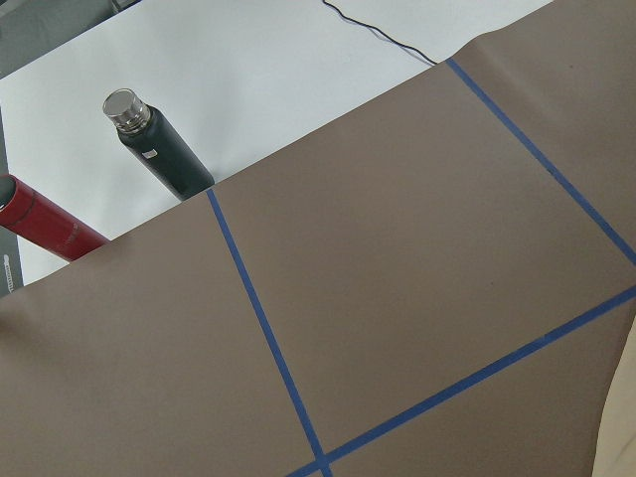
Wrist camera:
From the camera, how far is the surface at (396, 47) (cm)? 85.1 centimeters
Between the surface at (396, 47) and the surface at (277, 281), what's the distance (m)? 0.522 meters
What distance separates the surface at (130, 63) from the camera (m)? 1.007 meters
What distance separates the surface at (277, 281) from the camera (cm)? 59.1 centimeters
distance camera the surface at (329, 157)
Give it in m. 0.654 meters
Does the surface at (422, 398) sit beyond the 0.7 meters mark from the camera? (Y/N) N
